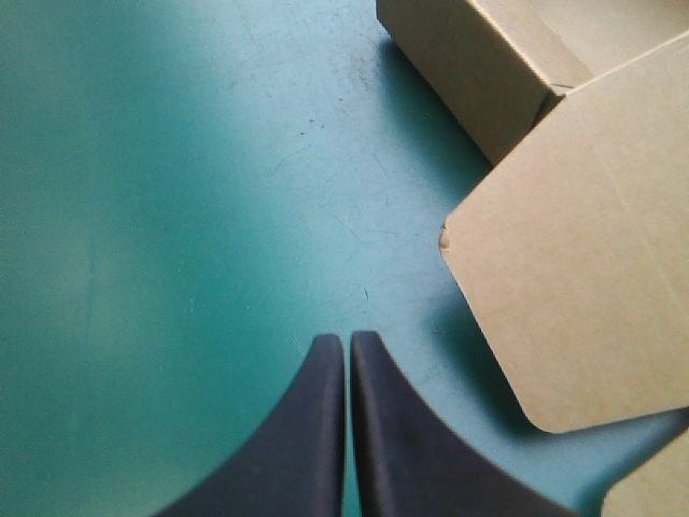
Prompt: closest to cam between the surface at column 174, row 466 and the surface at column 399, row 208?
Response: The surface at column 174, row 466

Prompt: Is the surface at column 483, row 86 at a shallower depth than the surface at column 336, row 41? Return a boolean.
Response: True

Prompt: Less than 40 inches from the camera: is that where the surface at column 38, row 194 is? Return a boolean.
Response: True

